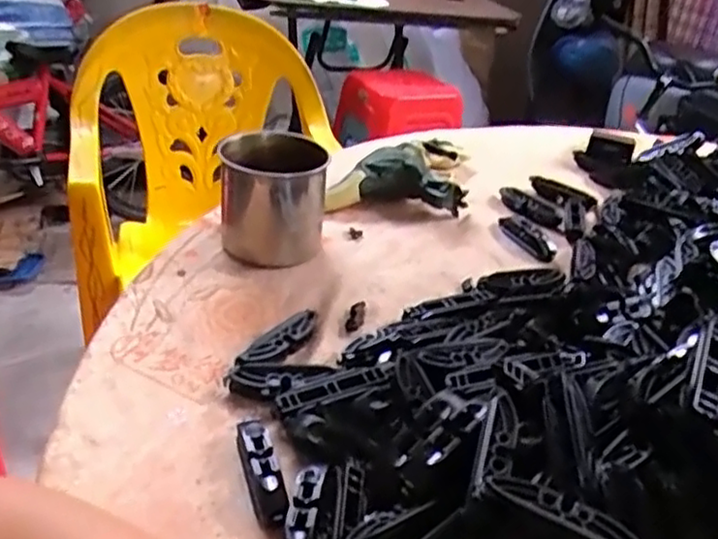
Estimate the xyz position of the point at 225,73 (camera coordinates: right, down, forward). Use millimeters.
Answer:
(-319, -469, 1632)

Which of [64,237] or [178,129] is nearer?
[178,129]

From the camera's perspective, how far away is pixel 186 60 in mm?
1596

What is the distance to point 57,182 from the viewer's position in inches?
78.76

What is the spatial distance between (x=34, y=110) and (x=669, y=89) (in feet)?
6.182

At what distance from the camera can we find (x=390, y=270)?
0.608 m

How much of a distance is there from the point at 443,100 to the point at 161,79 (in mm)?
812

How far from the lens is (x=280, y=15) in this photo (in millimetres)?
2226

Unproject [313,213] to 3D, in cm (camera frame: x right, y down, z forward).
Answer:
(-4.0, -4.9, 59.9)

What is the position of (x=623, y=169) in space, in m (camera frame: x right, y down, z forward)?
(0.323, -0.123, 0.835)

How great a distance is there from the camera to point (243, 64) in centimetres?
166.2

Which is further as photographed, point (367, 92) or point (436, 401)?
point (367, 92)

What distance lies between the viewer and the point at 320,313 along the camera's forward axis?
1.724 ft

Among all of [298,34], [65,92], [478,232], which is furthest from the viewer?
[298,34]

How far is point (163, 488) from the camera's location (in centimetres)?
38.4

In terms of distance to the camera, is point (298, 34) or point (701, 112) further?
point (298, 34)

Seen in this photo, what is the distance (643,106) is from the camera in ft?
6.638

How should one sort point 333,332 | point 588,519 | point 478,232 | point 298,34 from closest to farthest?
point 588,519 → point 333,332 → point 478,232 → point 298,34

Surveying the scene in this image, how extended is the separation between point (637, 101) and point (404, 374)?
1.878 metres

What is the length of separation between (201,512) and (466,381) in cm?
18.0

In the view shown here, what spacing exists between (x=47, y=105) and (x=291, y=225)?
172.6 centimetres

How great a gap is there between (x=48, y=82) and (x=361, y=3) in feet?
3.277

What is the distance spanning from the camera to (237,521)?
367mm
